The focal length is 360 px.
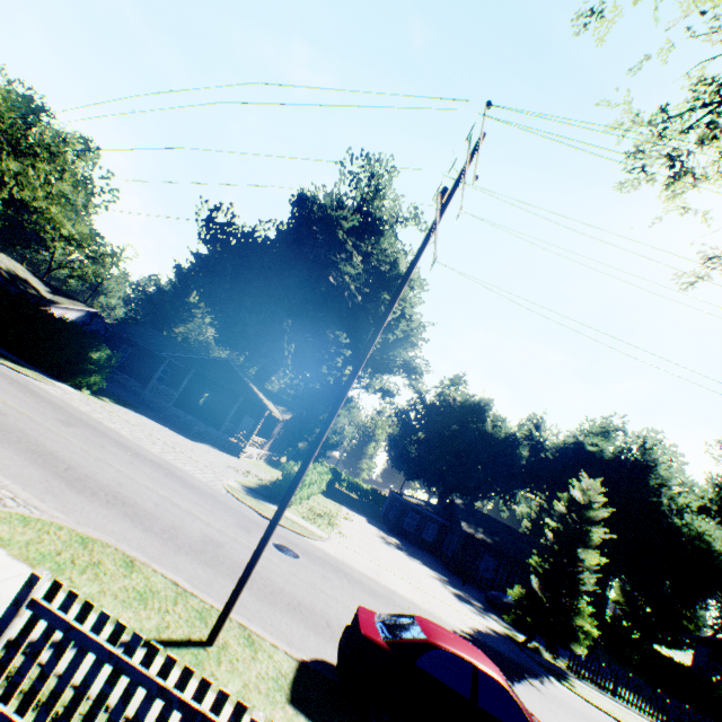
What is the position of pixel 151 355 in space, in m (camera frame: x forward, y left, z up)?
(36.69, 21.27, 0.52)

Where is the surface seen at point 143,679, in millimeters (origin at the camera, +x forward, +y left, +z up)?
(3307, 1989, -2919)

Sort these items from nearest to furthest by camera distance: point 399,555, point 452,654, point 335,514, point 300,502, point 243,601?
1. point 452,654
2. point 243,601
3. point 300,502
4. point 399,555
5. point 335,514

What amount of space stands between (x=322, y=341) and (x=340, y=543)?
22.1 meters

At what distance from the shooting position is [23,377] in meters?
17.3

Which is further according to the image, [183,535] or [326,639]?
[183,535]

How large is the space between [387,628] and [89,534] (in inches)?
238

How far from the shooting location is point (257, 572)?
9742mm

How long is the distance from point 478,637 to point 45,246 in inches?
3965

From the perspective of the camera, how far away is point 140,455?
14.8 m

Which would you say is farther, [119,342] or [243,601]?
[119,342]

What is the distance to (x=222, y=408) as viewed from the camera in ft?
115

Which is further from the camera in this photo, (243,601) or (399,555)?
(399,555)

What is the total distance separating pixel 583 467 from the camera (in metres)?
39.2

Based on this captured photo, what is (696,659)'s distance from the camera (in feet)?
120

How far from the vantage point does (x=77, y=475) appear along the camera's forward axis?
966 centimetres

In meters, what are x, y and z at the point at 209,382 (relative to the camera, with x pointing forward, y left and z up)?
(35.91, 15.09, -2.19)

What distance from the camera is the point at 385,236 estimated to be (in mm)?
37344

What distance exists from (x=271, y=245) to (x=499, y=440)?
4017 cm

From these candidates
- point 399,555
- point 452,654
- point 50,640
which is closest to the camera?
point 50,640

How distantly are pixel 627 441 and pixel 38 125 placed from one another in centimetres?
8231

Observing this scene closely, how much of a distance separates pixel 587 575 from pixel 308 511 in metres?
15.4

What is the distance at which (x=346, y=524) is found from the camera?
25609 millimetres
